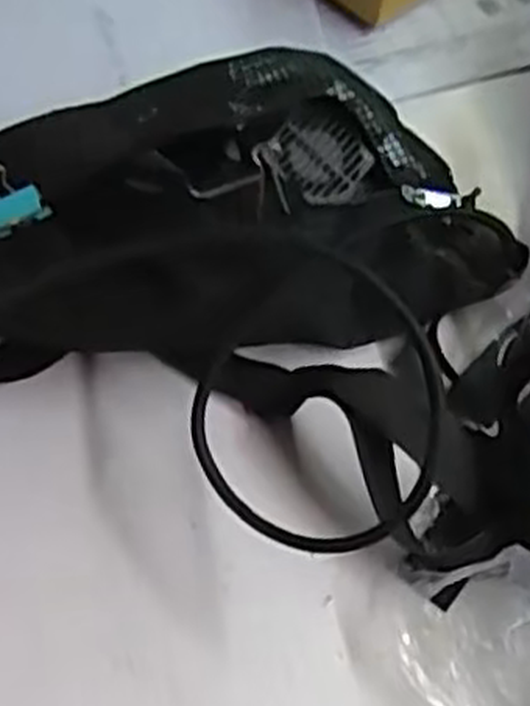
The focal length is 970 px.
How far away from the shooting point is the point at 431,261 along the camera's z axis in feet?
1.428

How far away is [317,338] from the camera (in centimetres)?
44.8

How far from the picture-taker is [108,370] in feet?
1.444

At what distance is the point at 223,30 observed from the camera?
620mm

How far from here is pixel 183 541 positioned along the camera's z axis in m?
0.405

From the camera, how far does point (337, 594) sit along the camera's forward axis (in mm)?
397

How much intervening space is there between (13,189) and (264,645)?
0.209 meters

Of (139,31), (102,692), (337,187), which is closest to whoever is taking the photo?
(102,692)

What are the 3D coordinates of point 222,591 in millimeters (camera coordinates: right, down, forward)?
(-18, 97, 395)

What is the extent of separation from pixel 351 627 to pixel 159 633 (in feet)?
0.251

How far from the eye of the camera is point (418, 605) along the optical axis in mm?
398

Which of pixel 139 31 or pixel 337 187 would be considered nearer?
pixel 337 187

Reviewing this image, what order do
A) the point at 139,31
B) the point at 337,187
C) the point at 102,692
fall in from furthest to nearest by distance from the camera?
the point at 139,31 > the point at 337,187 > the point at 102,692

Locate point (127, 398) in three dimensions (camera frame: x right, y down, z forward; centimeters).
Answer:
(-6.2, 2.0, 43.5)

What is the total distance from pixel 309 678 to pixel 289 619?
0.024 metres

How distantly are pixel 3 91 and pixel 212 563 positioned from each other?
401 millimetres

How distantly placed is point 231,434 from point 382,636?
0.108 m

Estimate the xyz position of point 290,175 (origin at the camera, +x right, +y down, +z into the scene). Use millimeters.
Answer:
(11, -78, 426)

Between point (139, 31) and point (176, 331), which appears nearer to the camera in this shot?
point (176, 331)

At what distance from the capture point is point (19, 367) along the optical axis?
17.39 inches

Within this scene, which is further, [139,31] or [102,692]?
[139,31]

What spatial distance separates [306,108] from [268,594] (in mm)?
207

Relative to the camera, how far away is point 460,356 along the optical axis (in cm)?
46.5
